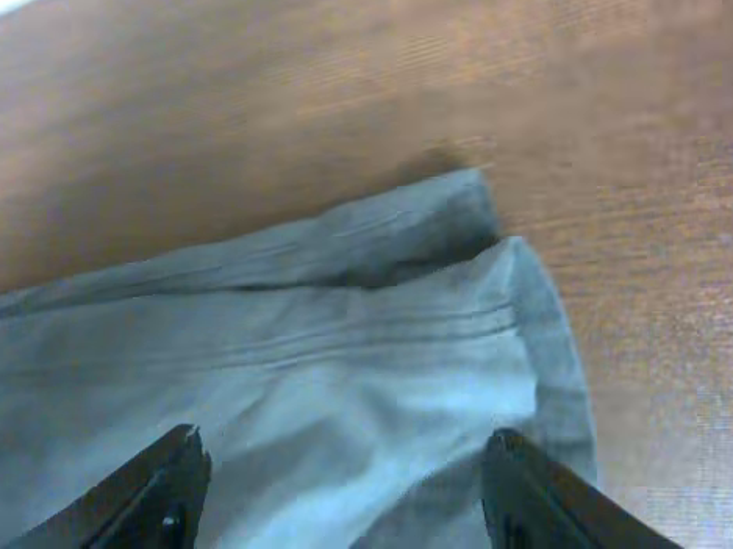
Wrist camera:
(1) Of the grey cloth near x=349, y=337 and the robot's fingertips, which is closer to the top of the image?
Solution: The grey cloth near x=349, y=337.
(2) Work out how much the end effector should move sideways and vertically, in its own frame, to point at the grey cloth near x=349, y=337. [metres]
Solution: 0.002 to the right; 0.050 down
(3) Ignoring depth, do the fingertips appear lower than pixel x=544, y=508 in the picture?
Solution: No.
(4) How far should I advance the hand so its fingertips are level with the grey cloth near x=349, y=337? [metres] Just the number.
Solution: 0.119
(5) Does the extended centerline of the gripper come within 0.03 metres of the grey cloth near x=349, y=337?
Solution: No.
